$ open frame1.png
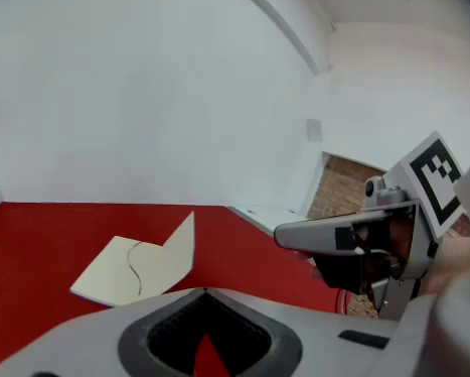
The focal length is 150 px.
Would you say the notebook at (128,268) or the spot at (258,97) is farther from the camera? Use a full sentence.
As for the notebook at (128,268) and the spot at (258,97), the farther away is the spot at (258,97).
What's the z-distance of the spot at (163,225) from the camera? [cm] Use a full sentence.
Along the camera's viewing axis, the spot at (163,225) is 51.0 cm out.
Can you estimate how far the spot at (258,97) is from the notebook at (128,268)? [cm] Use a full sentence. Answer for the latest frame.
The notebook at (128,268) and the spot at (258,97) are 107.6 cm apart.
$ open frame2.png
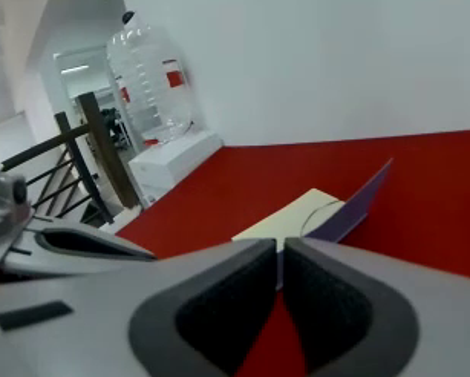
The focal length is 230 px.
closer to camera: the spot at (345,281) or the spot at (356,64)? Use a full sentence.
Between the spot at (345,281) and the spot at (356,64), the lens is nearest to the spot at (345,281).
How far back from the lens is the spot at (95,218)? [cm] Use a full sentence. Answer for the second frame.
The spot at (95,218) lies at roughly 274.3 cm from the camera.
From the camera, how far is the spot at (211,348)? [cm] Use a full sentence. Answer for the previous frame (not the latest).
In camera coordinates, the spot at (211,348) has a depth of 16.9 cm.
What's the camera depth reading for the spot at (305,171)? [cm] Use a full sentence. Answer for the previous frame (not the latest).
The spot at (305,171) sits 156.3 cm from the camera.
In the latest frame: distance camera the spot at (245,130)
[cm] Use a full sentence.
The estimated depth of the spot at (245,130) from the camera is 87.6 cm.
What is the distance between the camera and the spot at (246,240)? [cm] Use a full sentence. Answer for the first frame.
The camera sees the spot at (246,240) at a depth of 62.7 cm.
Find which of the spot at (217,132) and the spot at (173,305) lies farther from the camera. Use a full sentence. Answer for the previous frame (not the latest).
Between the spot at (173,305) and the spot at (217,132), the one that lies farther from the camera is the spot at (217,132).
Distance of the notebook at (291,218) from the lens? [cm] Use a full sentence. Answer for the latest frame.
The distance from the camera to the notebook at (291,218) comes out to 46.1 cm.
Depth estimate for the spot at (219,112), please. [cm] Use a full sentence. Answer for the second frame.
The distance between the lens and the spot at (219,112) is 89.8 cm.
